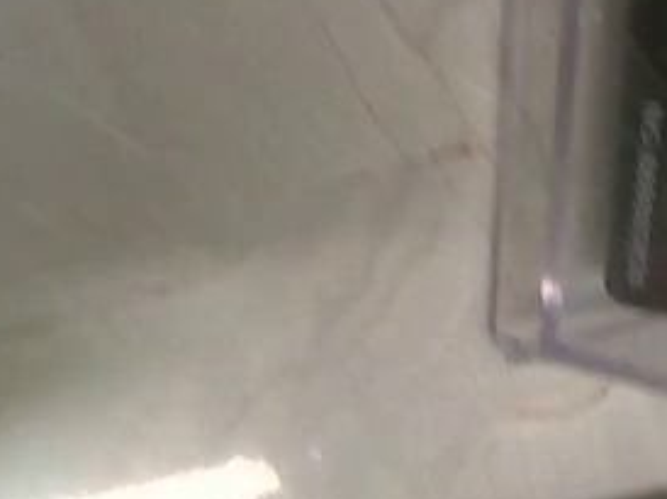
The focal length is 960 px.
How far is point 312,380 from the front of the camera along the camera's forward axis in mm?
133

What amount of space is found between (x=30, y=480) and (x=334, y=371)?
0.137 ft

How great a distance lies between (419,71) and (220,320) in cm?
4.2

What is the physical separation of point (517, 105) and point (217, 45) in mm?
47

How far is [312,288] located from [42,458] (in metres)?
0.040

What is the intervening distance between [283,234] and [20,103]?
0.036 meters

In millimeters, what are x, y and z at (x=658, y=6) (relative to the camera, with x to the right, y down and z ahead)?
(46, -35, 134)

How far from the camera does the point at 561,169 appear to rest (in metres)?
0.145

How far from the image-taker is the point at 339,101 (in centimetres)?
12.5

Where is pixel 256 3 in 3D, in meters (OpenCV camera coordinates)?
(-0.009, -0.029, 0.117)

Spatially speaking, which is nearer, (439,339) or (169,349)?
(169,349)

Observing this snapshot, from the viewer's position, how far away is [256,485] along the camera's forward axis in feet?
0.436

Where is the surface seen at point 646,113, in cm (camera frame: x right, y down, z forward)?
(4.6, -2.0, 13.7)

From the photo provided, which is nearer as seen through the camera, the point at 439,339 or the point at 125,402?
the point at 125,402

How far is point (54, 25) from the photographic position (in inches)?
4.21

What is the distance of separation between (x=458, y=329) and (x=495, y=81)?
3.7cm

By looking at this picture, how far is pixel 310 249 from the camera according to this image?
5.05 inches

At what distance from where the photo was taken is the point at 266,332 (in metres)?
0.128

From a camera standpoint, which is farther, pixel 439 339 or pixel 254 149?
pixel 439 339

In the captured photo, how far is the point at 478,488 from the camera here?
0.153 metres

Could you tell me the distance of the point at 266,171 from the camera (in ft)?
0.402
